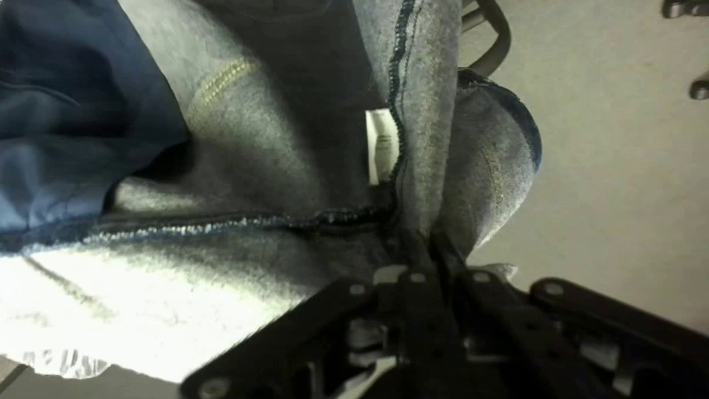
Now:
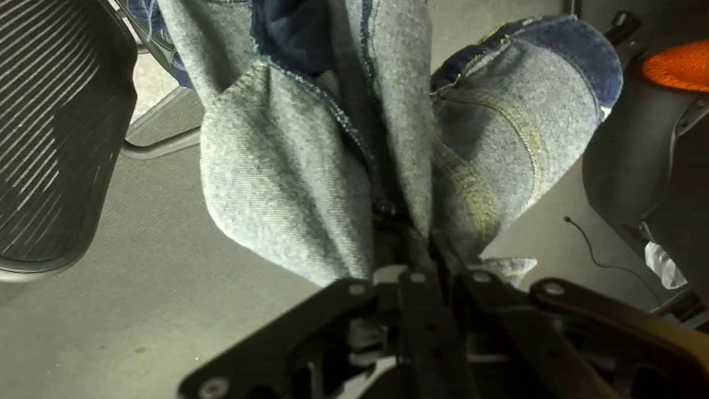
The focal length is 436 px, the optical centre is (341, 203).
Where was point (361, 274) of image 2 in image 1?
moved
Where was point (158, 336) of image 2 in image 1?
hidden
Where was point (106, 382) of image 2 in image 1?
hidden
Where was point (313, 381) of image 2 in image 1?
on the gripper
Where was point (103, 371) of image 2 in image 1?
hidden
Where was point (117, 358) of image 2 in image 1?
hidden
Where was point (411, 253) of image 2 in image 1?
on the gripper
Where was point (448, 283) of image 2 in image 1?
on the gripper
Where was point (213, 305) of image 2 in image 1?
hidden
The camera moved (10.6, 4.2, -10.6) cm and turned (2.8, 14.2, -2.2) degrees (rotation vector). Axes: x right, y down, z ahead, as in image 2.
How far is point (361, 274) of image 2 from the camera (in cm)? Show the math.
Match in image 1: it moved, so can't triangulate
Estimated depth: about 14.7 cm
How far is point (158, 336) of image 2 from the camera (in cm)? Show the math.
Match in image 1: hidden, so can't triangulate
Estimated depth: about 198.6 cm
